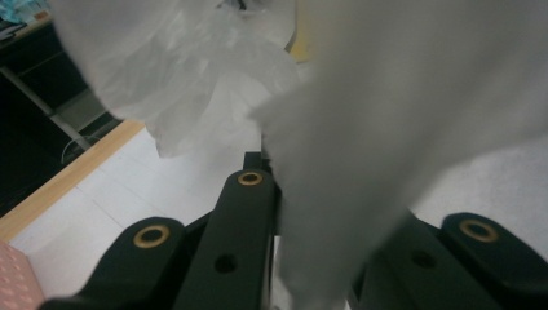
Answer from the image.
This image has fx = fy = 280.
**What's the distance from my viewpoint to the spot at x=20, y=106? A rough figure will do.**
123 cm

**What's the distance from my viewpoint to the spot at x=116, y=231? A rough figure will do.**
26 cm

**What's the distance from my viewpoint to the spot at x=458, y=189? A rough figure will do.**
19 cm

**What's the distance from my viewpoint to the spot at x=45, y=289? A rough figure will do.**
23 cm

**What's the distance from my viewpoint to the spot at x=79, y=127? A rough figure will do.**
143 cm

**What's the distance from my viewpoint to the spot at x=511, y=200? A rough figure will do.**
18 cm

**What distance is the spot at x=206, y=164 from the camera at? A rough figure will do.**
28 cm

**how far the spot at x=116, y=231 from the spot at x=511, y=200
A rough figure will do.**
31 cm

